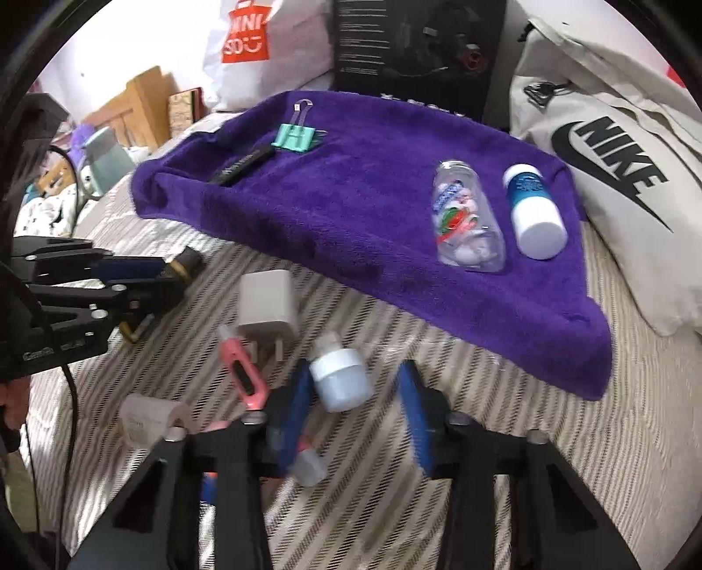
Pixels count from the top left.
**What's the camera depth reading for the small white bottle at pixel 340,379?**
0.102 metres.

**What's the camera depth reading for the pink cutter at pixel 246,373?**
0.109 metres.

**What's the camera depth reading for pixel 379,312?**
0.141 metres.

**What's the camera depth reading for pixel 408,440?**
0.108 metres.

